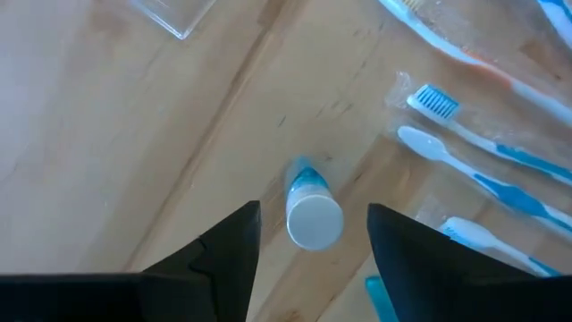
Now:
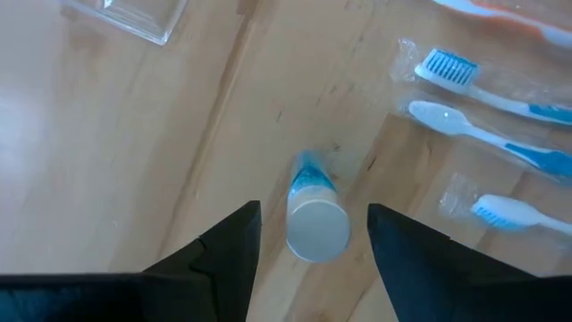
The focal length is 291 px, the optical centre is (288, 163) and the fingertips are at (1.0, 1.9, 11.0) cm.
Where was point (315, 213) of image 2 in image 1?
[314, 207]
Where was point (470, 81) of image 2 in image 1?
[451, 116]
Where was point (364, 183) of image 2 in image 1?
[349, 193]
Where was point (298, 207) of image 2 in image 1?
[299, 201]
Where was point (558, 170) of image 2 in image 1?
[513, 202]
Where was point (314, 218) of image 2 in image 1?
[313, 211]
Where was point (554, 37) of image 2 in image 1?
[521, 90]
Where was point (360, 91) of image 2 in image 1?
[358, 110]
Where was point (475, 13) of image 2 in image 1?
[461, 60]
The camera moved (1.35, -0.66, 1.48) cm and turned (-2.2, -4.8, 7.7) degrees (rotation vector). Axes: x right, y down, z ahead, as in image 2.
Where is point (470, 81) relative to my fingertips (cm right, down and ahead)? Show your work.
Match in image 1: (451, 116)
Lens distortion: small
With the camera's turn undone = (451, 116) rotated by (2.2, 4.8, -7.7) degrees = (477, 77)
Parallax in x = 477 - 470 = 7 px, too small to triangulate
Depth by eye ≈ 16.0 cm
Right of the camera ≈ 10.2 cm
Down from the camera ≈ -4.6 cm
From the fingertips = (right, down, depth) - fingertips = (10.2, -4.6, 16.0) - (1.0, 1.9, 11.0) = (9.2, -6.5, 5.0) cm
Between the fingers? no
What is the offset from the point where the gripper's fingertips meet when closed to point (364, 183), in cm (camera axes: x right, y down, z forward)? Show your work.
Match in image 1: (349, 193)
Lens distortion: small
With the camera's turn undone = (349, 193) rotated by (2.2, 4.8, -7.7) degrees = (378, 172)
Parallax in x = 378 - 364 = 14 px
Pixels from centre = 378 - 288 = 90 px
Depth = (focal length × move right - pixels from centre × move ahead) / parallax = (291 × 1.35 - 90 × 1.48) / 14 = (392.85 - 133.2) / 14 = 259.65 / 14 = 18.5 cm
Right of the camera = (x - centre x) × depth / focal length = (364 - 288) × 18.5 / 291 = 4.8 cm
Down from the camera = (y - centre y) × depth / focal length = (183 - 163) × 18.5 / 291 = 1.3 cm
From the fingertips = (right, down, depth) - fingertips = (4.8, 1.3, 18.5) - (1.0, 1.9, 11.0) = (3.8, -0.6, 7.5) cm
Between the fingers? no
